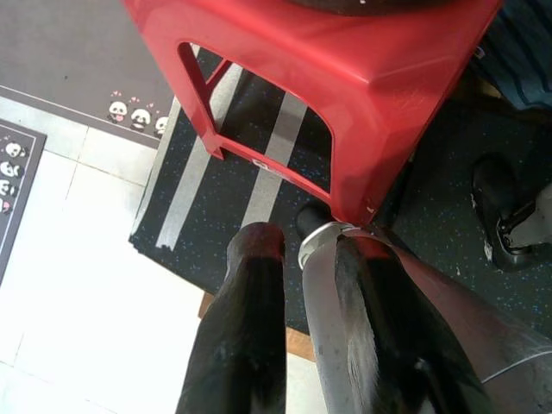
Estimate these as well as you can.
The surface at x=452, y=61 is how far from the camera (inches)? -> Around 8.2in.
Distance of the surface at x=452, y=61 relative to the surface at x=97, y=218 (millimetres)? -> Roughly 731mm.
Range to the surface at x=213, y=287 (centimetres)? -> Maybe 67.1cm.
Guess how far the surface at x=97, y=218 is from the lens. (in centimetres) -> 73.4cm.
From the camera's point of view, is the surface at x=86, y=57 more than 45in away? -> no
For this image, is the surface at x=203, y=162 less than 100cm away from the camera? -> yes
